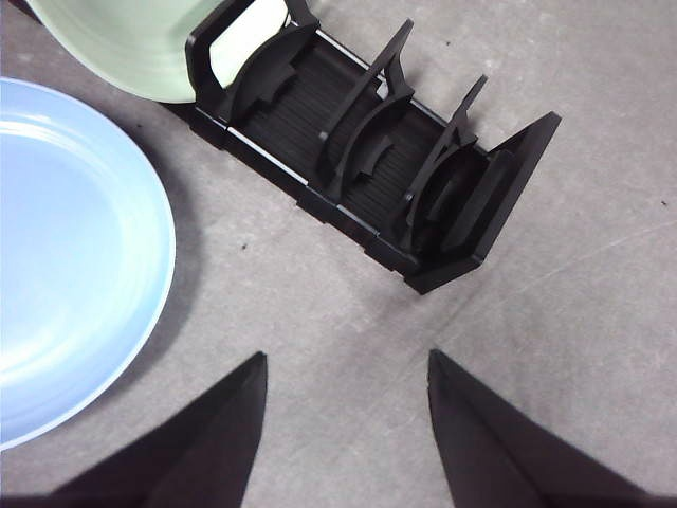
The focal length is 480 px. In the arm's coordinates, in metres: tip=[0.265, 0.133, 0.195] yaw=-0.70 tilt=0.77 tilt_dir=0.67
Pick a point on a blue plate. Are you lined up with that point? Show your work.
Blue plate: at (88, 267)
Spot straight below the gripper: (286, 409)
Gap right in the image ~ -0.118 m
Gap up in the image ~ 0.073 m
Image right, in the arm's axes = (cos(yaw), sin(yaw)) = (cos(-0.70), sin(-0.70)) = (0.765, -0.644)
Image up, in the arm's axes = (-sin(yaw), cos(yaw)) = (0.644, 0.765)
Move = gap right * image right + gap up * image up = -0.118 * (0.765, -0.644) + 0.073 * (0.644, 0.765) = (-0.043, 0.132) m
Goal = tip + move = (0.265, 0.133) + (-0.043, 0.132) = (0.222, 0.265) m
Distance to move = sqrt((-0.043)**2 + 0.132**2) = 0.139 m
Lined up (within 0.02 m)? 0.139 >= 0.02, so no
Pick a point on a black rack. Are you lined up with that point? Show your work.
Black rack: at (332, 126)
Spot straight below the gripper: (286, 409)
Gap right in the image ~ 0.007 m
Gap up in the image ~ 0.138 m
Image right, in the arm's axes = (cos(yaw), sin(yaw)) = (cos(-0.70), sin(-0.70)) = (0.765, -0.644)
Image up, in the arm's axes = (-sin(yaw), cos(yaw)) = (0.644, 0.765)
Move = gap right * image right + gap up * image up = 0.007 * (0.765, -0.644) + 0.138 * (0.644, 0.765) = (0.094, 0.101) m
Goal = tip + move = (0.265, 0.133) + (0.094, 0.101) = (0.359, 0.234) m
Distance to move = sqrt(0.094**2 + 0.101**2) = 0.138 m
Lined up (within 0.02 m)? 0.138 >= 0.02, so no
